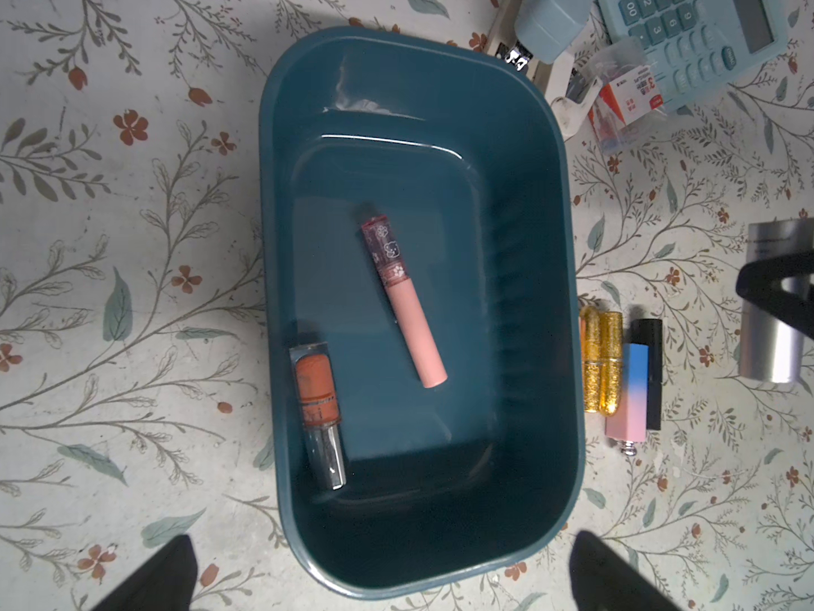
Q1. Find how much the blue calculator is above or below the end effector axis, per the wrist camera. (Unit: centimeters) Reply in plain English.
A1. The blue calculator is 15.3 cm up.

Q2. If the end effector should aim straight at the pink lipstick tube, what in-plane move is needed? (Unit: centimeters) Reply in plain English.
A2. Adjust 1.4 cm right and 0.1 cm up.

Q3. To reach the teal storage box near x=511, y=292, how far do I go left or right, up or down, forward or back? (Unit: centimeters) Reply in plain English.
A3. That's 8.7 cm right, 0.0 cm up and 17.3 cm forward.

Q4. what sideways move puts the gripper in line with the blue calculator? (Unit: centimeters) Reply in plain English.
A4. That's 25.6 cm right.

Q5. What's the forward offset of the pink lipstick tube from the fingertips along the tool axis? (Unit: centimeters) Reply in plain English.
A5. Roughly 15.0 cm.

Q6. How far must I push the gripper forward so the fingertips line up with the blue calculator? (Unit: centimeters) Reply in plain English.
A6. Estimated 32.2 cm.

